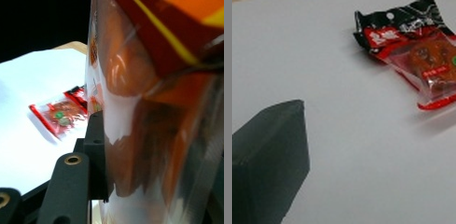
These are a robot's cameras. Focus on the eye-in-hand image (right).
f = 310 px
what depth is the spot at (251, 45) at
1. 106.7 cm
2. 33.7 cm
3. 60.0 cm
2.
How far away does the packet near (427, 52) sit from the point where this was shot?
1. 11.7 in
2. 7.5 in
1.
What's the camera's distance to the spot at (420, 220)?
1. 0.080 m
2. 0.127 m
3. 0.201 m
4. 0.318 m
3.
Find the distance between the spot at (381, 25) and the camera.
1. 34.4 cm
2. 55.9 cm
1.
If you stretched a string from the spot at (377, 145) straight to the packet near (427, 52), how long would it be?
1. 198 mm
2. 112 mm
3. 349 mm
2.
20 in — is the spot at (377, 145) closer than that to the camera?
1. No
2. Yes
2.
